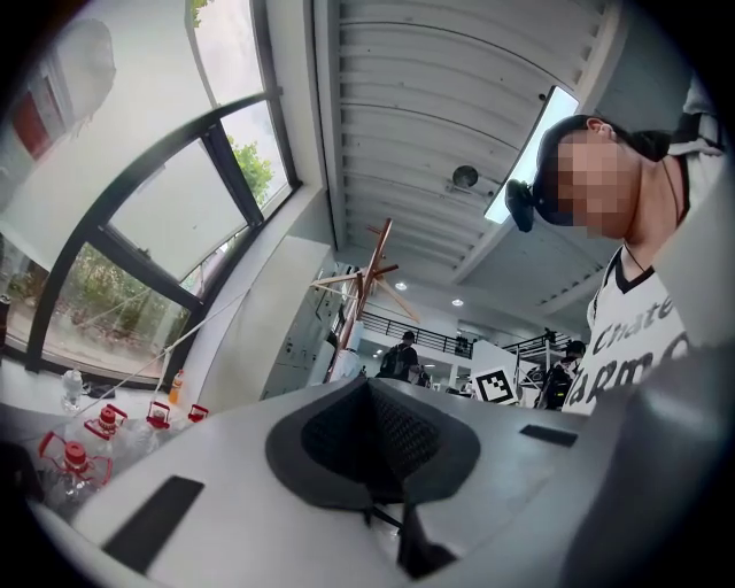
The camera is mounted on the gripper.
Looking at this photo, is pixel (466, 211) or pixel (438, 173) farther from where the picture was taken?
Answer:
pixel (466, 211)
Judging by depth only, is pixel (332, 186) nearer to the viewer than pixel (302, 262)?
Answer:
no
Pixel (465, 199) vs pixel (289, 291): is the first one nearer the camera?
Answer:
no
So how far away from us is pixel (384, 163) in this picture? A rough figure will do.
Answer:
154cm
